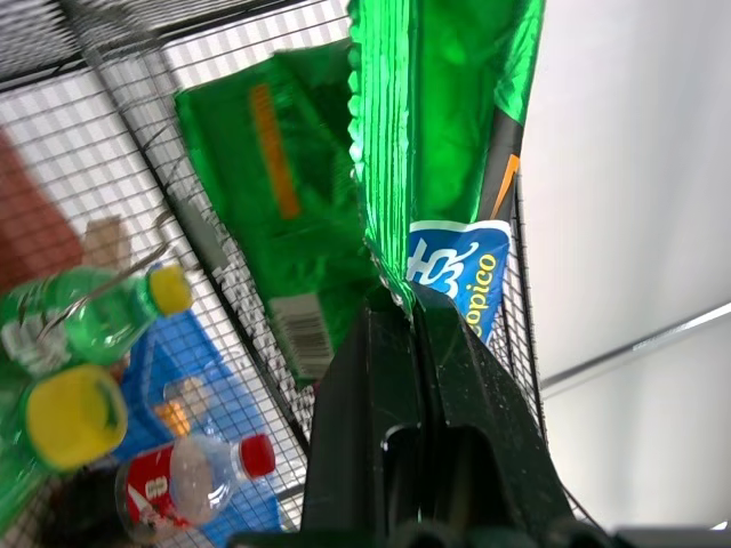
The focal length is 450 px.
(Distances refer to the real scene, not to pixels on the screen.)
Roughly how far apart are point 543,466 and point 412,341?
0.026 m

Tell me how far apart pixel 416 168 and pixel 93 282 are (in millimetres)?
236

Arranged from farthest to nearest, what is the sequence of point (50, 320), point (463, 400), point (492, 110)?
point (50, 320)
point (492, 110)
point (463, 400)

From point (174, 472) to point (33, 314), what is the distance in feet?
0.470

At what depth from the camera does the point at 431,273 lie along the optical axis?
111 mm

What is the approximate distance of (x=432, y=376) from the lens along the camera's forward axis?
66mm

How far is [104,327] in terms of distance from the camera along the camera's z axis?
262 mm

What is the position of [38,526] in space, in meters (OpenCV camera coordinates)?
(-0.227, 0.176, 0.311)

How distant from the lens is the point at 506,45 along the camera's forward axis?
9.6 centimetres

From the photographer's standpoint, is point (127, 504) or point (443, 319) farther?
point (127, 504)

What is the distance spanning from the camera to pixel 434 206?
0.104 meters

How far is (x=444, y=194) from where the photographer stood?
0.104 m

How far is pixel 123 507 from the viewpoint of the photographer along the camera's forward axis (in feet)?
1.001

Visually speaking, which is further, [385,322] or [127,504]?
[127,504]

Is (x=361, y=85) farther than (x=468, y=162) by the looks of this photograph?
No

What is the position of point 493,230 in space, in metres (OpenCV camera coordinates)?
(0.032, -0.011, 0.110)

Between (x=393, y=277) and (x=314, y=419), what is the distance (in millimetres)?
32

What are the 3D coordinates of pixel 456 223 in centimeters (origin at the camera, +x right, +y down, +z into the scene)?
(2.2, -1.2, 10.7)

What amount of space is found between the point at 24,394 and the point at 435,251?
0.487 feet

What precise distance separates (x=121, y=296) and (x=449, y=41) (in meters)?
0.244

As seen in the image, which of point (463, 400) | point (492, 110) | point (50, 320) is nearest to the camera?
point (463, 400)

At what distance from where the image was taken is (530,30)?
0.098 m

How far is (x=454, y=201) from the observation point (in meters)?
0.105
